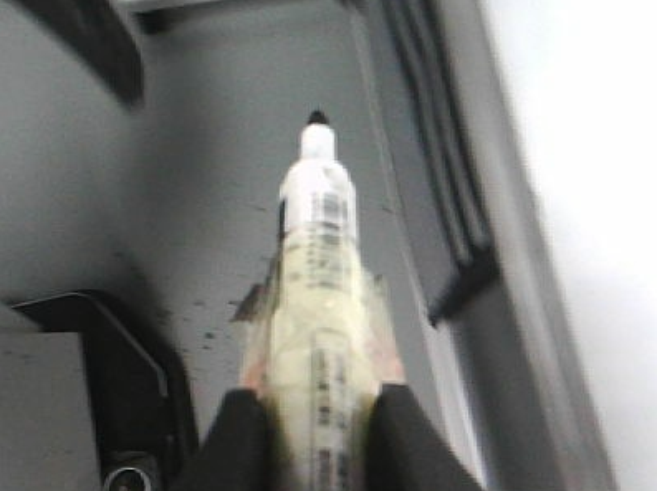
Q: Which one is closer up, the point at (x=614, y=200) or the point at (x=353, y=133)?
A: point at (x=614, y=200)
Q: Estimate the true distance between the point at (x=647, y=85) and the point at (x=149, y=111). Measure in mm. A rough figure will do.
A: 1051
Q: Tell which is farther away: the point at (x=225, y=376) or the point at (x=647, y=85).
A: point at (x=225, y=376)
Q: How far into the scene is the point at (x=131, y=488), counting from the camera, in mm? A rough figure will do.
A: 882
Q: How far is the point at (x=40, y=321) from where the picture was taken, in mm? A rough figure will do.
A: 1021
